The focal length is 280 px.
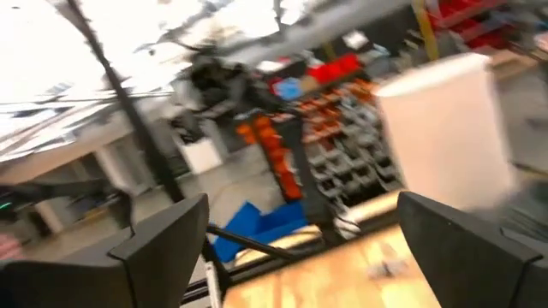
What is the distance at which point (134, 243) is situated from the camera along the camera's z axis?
0.065 m

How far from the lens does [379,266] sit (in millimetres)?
666

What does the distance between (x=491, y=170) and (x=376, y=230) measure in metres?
0.465

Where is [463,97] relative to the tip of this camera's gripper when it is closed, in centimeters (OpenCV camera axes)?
(24.4, -9.7, 26.1)

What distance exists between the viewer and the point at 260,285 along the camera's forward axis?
0.833 metres

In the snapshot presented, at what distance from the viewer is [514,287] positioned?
2.37 inches

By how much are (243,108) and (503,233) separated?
0.415 metres

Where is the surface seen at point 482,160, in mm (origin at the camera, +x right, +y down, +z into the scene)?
(299, 7, 396)

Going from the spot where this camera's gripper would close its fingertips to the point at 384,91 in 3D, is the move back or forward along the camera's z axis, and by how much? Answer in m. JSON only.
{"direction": "forward", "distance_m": 0.333}

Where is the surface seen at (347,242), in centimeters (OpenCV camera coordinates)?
(21.6, 26.3, 83.3)

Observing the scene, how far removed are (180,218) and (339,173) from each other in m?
2.463

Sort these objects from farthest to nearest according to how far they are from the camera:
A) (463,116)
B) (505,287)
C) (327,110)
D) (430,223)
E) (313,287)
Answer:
(327,110)
(313,287)
(463,116)
(430,223)
(505,287)

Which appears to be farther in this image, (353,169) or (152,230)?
(353,169)

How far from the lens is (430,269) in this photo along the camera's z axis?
88 mm

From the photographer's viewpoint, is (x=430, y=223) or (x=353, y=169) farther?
(x=353, y=169)

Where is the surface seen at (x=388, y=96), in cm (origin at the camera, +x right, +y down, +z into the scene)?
(17.2, -9.0, 42.1)

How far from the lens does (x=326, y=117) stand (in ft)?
7.866

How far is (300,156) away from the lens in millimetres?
805

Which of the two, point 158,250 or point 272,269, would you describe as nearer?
point 158,250

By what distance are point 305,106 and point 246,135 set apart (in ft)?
2.584

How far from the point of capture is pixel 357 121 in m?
2.362

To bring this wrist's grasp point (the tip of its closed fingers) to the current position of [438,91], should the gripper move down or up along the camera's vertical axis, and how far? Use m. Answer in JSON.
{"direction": "up", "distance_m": 0.104}

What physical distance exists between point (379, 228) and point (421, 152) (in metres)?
0.462

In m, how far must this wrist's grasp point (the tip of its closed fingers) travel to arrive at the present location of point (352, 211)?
0.917

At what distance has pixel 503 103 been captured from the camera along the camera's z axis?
10.725 feet

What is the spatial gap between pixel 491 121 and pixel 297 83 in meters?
2.012

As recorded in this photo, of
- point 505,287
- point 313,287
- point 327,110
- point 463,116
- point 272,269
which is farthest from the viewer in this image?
point 327,110
